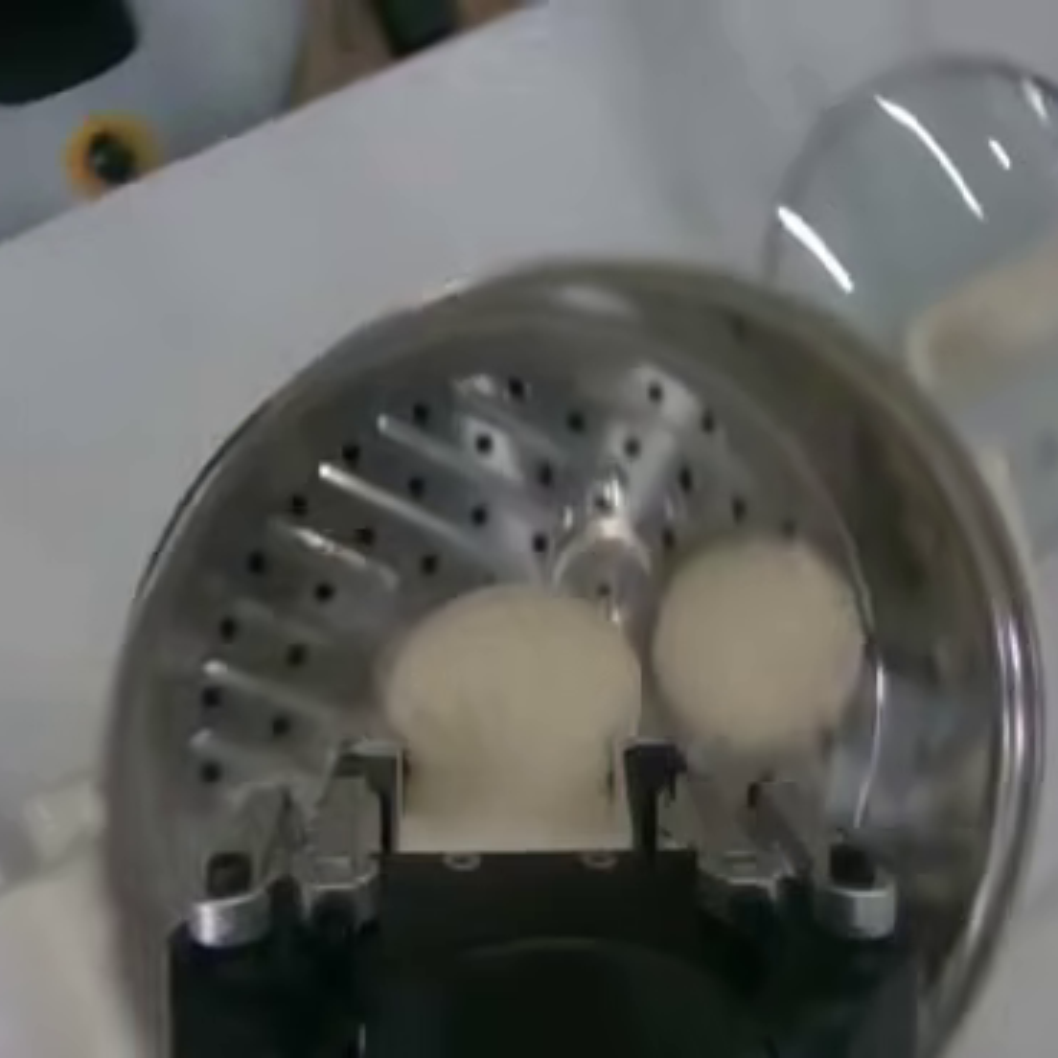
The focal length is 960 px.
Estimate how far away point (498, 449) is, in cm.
32.9
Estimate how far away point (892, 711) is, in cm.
36.6
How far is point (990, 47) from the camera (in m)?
0.57
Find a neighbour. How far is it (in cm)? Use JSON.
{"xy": [757, 633], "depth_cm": 31.8}
